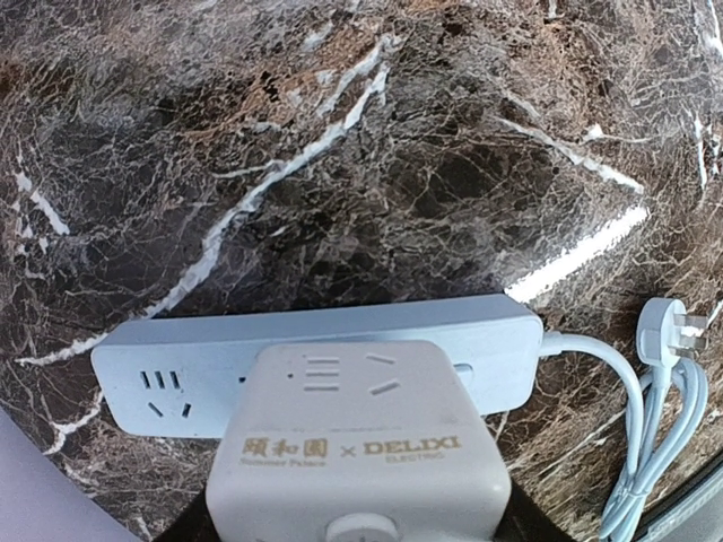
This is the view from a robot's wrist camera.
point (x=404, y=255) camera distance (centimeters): 14.8
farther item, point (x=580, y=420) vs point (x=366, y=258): point (x=580, y=420)
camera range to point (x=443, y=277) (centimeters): 15.2
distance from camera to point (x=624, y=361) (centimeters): 14.5
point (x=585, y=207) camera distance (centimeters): 14.6
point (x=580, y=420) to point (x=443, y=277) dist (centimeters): 13.4
